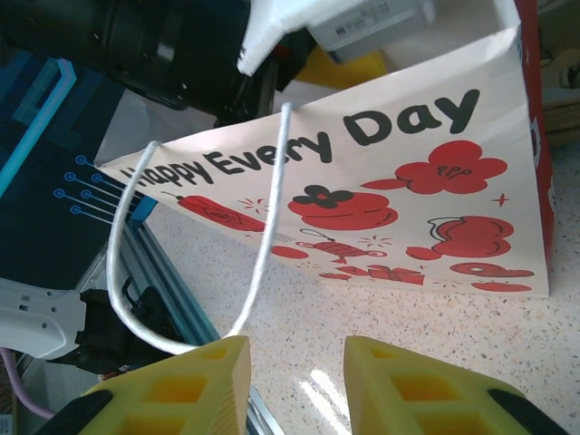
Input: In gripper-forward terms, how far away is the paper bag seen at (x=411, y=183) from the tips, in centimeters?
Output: Close to 7.4 cm.
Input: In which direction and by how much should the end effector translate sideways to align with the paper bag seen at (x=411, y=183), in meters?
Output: 0.049 m right to line up with the paper bag seen at (x=411, y=183).
